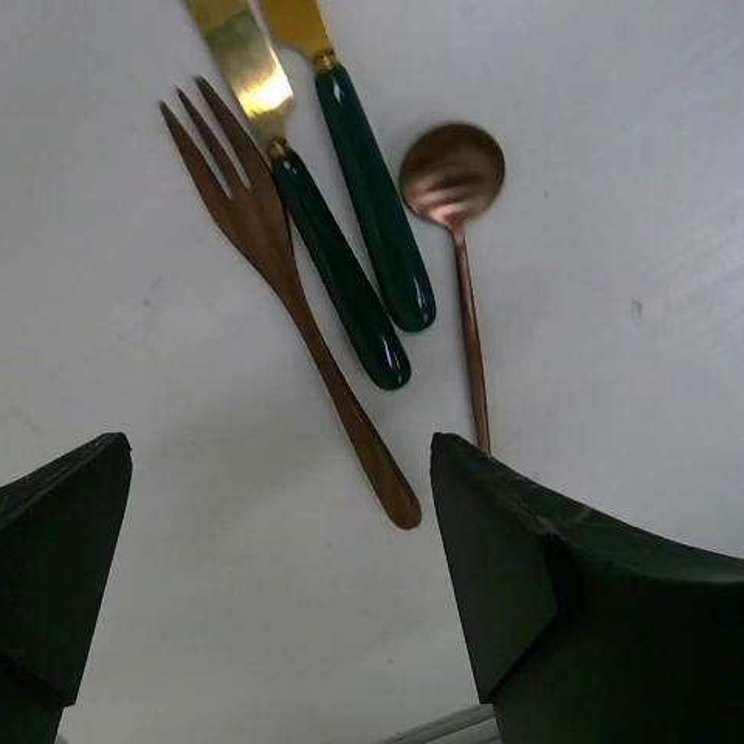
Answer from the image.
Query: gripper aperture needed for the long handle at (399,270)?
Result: Close to 0.013 meters.
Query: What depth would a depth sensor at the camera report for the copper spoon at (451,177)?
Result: I'd estimate 0.177 meters.
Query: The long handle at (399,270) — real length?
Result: I'd guess 0.082 meters.
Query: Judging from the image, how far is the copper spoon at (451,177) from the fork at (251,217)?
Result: It's about 0.063 meters.
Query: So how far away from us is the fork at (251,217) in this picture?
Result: I'd say 0.196 meters.
